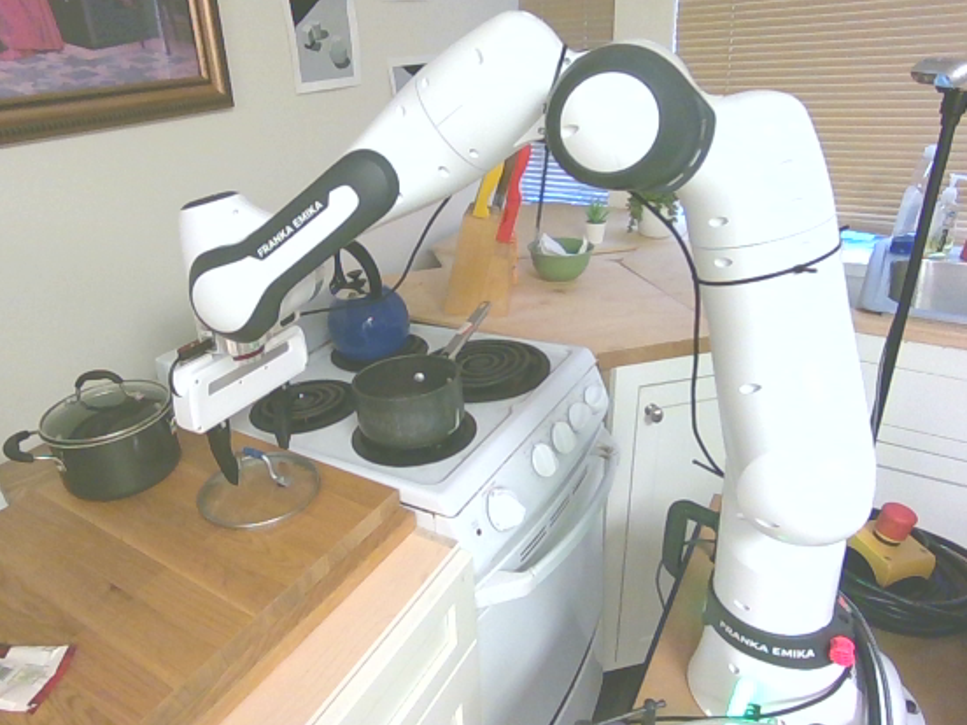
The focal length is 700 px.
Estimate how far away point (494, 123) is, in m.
0.596
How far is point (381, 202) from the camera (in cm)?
62.0
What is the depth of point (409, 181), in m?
0.625
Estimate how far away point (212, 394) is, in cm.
81.8
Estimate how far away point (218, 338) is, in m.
0.812
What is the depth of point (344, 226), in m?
0.632
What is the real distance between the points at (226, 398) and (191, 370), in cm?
6.4
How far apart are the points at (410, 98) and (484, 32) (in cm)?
8.2
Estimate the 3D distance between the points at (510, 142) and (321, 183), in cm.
17.1
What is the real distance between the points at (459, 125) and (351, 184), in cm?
10.7
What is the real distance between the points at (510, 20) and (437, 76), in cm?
7.4
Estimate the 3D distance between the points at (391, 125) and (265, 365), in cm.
37.8
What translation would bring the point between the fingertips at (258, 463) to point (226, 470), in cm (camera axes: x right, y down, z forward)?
-3.1, 0.2, -4.2
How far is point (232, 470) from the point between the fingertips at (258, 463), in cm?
5.5
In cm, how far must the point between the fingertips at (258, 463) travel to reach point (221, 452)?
7.1
